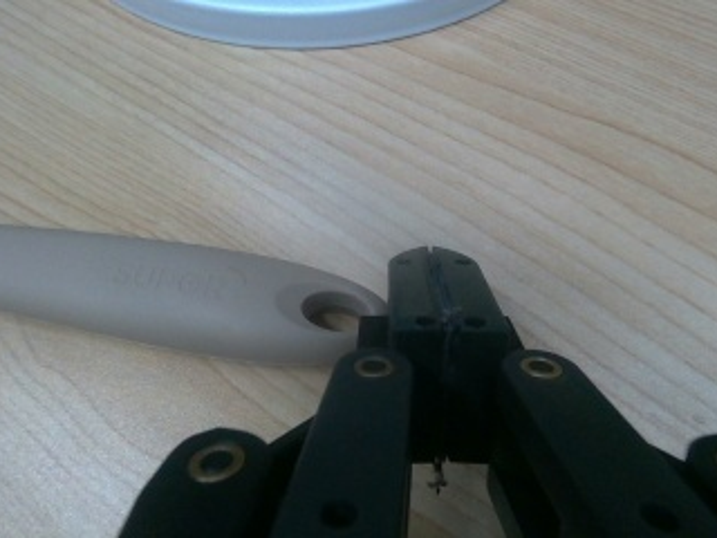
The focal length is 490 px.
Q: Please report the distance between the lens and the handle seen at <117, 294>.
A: The handle seen at <117, 294> has a depth from the camera of 101 millimetres.
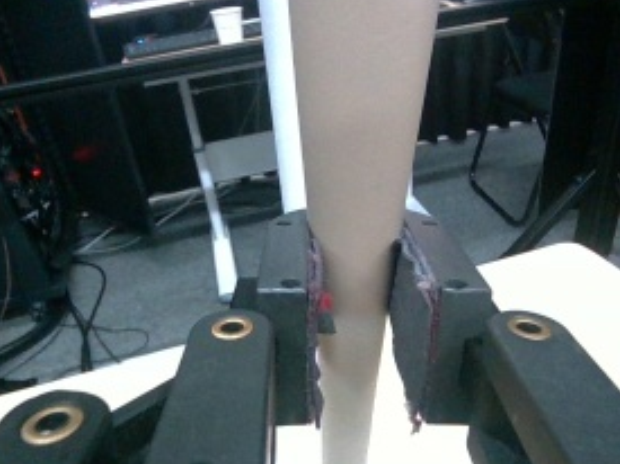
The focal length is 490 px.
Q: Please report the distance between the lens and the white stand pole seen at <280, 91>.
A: The white stand pole seen at <280, 91> has a depth from the camera of 223 millimetres.
